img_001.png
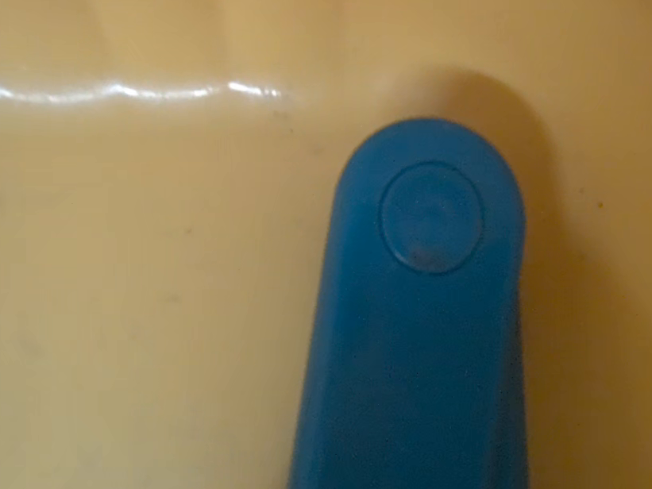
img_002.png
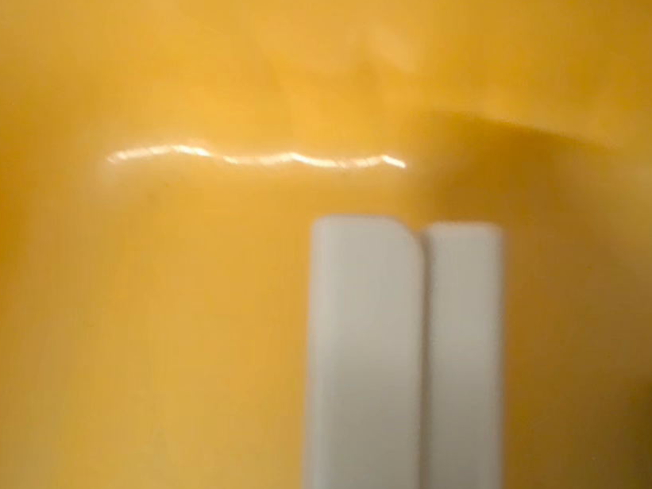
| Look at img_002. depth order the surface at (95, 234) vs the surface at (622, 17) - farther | The surface at (95, 234) |
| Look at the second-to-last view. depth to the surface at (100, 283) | 10.6 cm |
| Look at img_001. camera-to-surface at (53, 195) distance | 10.8 cm |
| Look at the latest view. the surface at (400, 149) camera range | 11.9 cm |
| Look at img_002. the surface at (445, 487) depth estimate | 7.3 cm |
